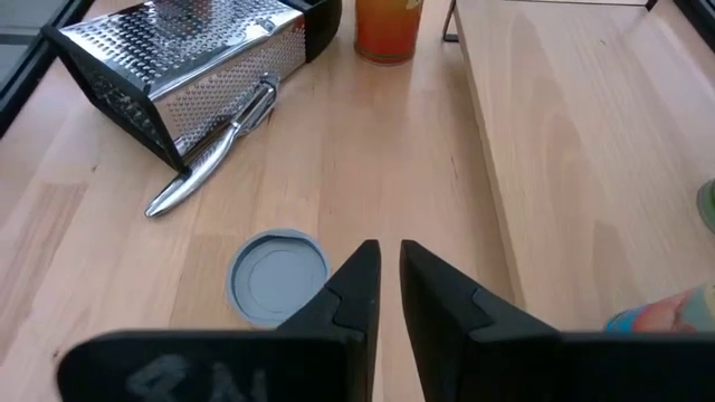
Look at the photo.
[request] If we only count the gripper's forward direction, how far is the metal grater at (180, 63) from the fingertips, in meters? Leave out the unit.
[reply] 0.193
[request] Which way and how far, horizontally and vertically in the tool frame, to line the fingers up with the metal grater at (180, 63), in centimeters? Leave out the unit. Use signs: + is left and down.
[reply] (14.2, -5.8)
